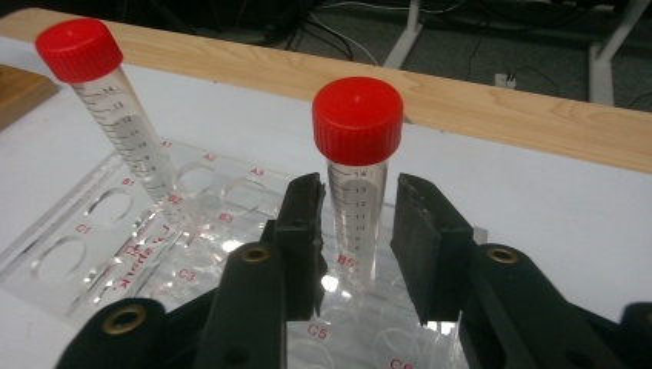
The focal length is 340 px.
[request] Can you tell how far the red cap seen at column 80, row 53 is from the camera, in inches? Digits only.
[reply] 3.9
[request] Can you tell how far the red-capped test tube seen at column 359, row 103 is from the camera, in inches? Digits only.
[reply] 2.9
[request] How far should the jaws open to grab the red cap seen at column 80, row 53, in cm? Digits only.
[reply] 2.0
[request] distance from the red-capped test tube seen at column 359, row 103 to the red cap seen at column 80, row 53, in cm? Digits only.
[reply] 8.7
